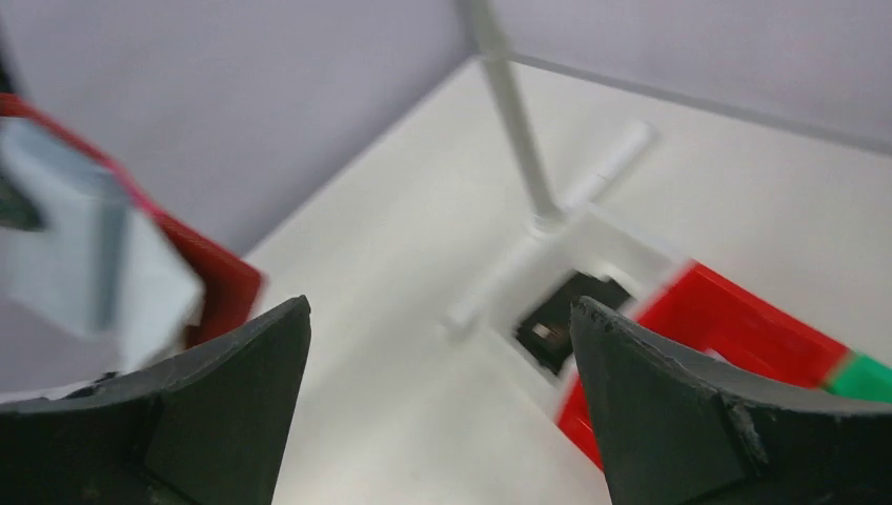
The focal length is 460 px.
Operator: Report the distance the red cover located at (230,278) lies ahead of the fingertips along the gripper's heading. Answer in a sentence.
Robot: It's 4.1cm.
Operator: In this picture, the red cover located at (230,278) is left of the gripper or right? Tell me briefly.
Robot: Left, as far as I can tell.
